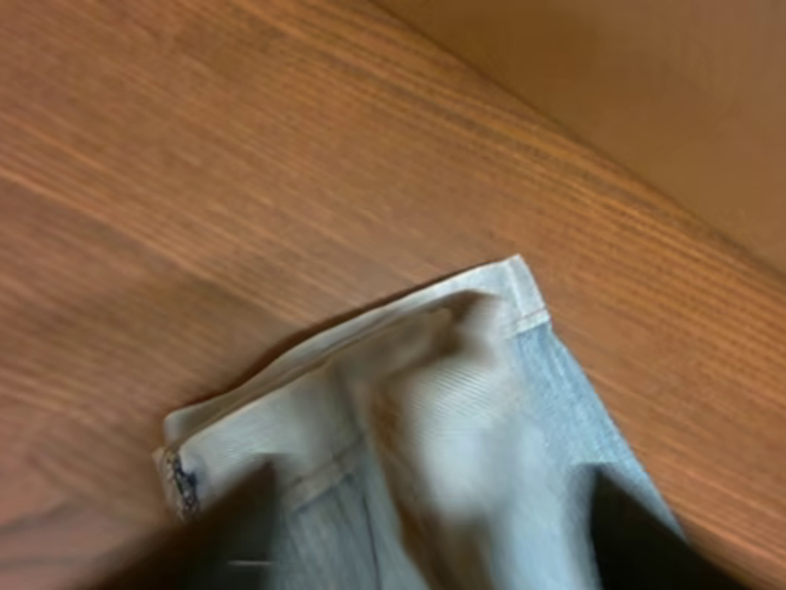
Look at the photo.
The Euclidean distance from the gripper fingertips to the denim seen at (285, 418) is 0.122 meters.
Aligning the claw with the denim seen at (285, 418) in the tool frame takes 0.058 meters left and 0.058 meters down.
